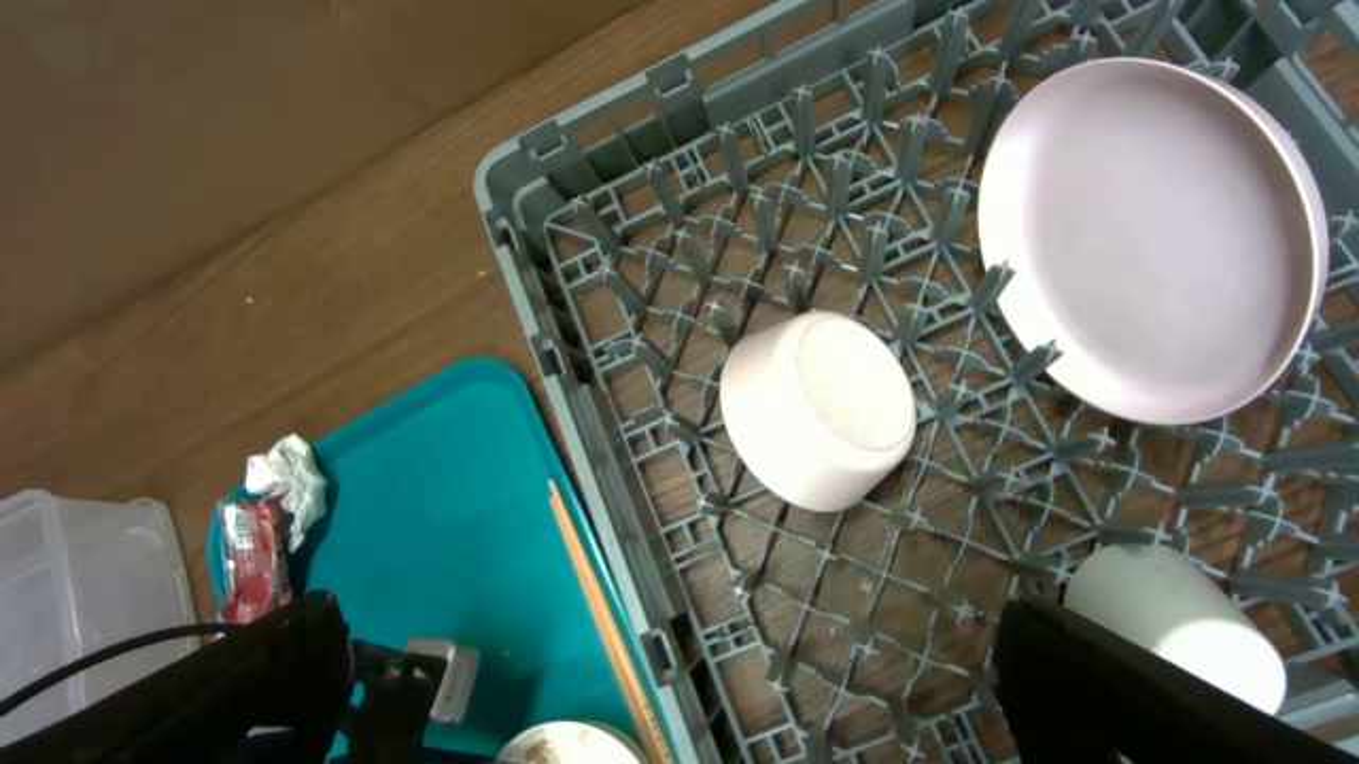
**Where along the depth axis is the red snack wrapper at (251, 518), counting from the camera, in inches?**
I'd say 20.9in.

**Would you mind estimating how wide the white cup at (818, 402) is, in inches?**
Around 4.3in, I'd say.

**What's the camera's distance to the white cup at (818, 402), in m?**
Roughly 0.365m.

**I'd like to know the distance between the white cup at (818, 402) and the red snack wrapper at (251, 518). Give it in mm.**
Roughly 447mm in a straight line.

